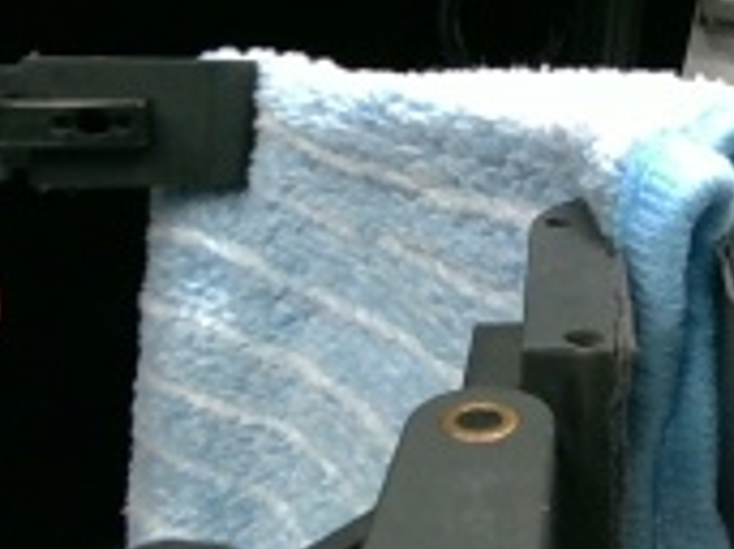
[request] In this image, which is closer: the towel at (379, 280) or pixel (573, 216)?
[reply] pixel (573, 216)
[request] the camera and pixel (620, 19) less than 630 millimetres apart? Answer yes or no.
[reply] no
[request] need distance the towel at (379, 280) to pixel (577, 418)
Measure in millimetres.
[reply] 85 millimetres
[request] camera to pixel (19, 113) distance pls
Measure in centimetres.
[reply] 17.6 centimetres
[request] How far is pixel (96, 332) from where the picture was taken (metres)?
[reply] 1.434 metres
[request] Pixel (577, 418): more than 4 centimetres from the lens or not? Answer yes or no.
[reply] yes
